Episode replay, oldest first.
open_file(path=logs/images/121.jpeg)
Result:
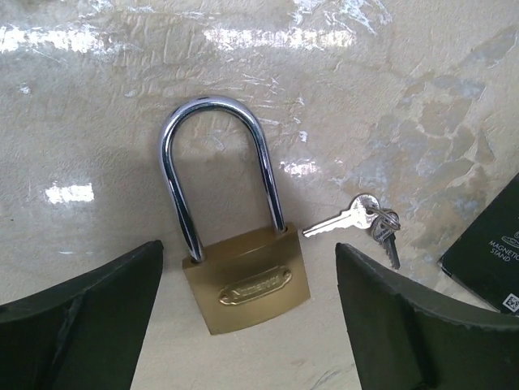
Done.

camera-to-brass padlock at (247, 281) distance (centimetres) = 15
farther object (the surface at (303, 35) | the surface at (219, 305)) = surface at (219, 305)
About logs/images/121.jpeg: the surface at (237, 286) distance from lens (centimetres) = 15
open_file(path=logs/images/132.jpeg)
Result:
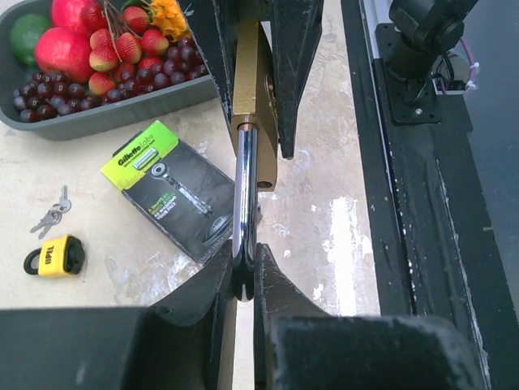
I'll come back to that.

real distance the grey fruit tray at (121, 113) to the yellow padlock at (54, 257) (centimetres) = 20
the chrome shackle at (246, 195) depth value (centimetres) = 12
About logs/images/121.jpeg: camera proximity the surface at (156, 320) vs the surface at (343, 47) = surface at (343, 47)
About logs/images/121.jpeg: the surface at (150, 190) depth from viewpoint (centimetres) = 14
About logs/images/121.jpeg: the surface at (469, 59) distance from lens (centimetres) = 16
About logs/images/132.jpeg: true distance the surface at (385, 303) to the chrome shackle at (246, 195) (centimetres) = 32
